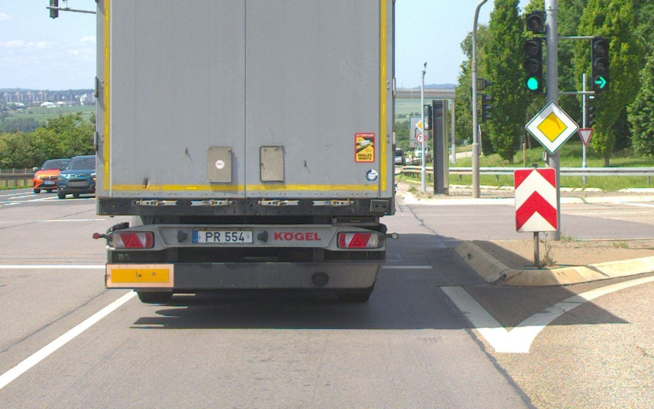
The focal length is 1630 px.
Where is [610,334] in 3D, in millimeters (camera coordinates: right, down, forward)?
(2444, 1109, 14036)

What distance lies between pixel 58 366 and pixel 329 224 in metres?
4.90

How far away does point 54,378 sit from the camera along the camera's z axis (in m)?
11.0

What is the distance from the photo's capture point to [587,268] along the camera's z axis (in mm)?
19537

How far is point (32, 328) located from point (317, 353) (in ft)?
9.61

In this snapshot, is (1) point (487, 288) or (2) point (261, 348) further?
(1) point (487, 288)

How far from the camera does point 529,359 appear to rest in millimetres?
12205

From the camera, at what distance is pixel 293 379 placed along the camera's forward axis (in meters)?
11.0

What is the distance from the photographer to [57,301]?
16.7 meters

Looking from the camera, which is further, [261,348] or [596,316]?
[596,316]

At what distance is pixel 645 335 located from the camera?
1405cm

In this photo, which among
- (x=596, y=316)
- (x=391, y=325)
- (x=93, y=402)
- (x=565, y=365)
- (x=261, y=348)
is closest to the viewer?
(x=93, y=402)

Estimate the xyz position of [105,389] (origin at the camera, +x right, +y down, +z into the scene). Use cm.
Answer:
(-143, 118, 1052)

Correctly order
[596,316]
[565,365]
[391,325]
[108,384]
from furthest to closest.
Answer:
1. [596,316]
2. [391,325]
3. [565,365]
4. [108,384]

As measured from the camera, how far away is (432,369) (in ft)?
37.6

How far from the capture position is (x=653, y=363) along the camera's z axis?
39.7ft

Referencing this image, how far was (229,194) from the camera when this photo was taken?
13.4m

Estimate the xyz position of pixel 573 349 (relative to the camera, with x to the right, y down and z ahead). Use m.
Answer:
(1.95, 1.14, 12.94)

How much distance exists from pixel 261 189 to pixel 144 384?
9.83ft

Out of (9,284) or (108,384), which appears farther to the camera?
(9,284)

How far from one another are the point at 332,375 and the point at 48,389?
193cm

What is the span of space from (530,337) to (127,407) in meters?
4.87

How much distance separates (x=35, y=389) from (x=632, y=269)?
11.4 meters
